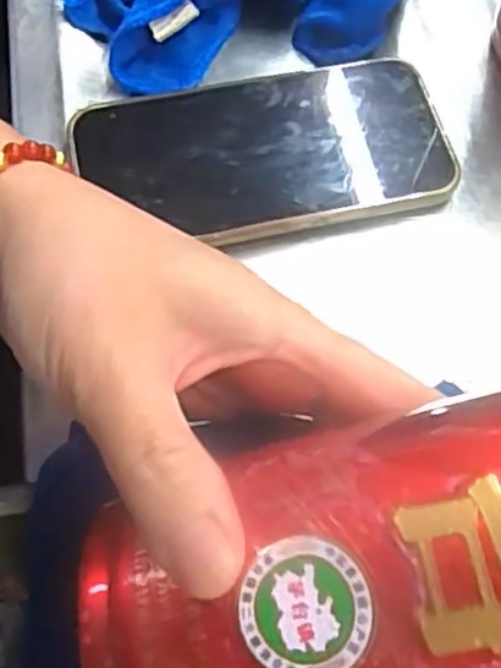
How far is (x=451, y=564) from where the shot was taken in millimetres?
159

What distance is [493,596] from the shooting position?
0.155 meters

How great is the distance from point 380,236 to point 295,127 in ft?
0.199

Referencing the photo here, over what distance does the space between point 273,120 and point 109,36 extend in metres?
0.094

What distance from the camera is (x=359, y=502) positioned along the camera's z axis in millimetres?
171

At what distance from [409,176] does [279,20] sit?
0.365ft

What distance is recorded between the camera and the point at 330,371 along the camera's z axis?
8.42 inches

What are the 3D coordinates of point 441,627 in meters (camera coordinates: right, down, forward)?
(0.037, 0.056, 0.157)

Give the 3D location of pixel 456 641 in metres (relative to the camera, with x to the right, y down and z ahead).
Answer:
(0.039, 0.059, 0.156)

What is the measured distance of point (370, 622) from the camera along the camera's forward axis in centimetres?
16.1

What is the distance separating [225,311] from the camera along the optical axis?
204 millimetres

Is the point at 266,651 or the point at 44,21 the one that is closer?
the point at 266,651

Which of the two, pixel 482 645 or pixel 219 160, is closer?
pixel 482 645

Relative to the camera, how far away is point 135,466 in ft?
0.567

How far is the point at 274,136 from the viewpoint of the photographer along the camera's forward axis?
0.333m

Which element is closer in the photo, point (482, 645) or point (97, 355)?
point (482, 645)

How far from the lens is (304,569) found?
0.167 metres

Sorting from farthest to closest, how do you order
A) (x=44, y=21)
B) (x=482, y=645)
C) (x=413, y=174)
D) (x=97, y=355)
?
(x=44, y=21) > (x=413, y=174) > (x=97, y=355) > (x=482, y=645)

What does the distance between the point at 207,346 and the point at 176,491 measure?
0.046m

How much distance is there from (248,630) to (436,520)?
0.045 m

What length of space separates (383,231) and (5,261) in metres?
0.185

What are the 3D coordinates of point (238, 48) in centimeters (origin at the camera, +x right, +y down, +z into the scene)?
(-0.6, -13.9, 37.1)

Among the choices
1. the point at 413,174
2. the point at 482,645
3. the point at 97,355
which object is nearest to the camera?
the point at 482,645
